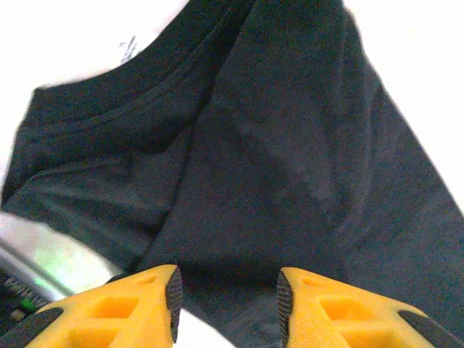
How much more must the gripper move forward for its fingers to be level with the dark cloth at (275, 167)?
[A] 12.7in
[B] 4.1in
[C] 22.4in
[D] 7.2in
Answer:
[B] 4.1in
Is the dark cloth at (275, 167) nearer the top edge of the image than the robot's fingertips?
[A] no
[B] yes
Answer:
[B] yes
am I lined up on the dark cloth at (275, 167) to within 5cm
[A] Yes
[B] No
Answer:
[A] Yes
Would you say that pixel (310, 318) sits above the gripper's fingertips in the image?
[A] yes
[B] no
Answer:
[B] no
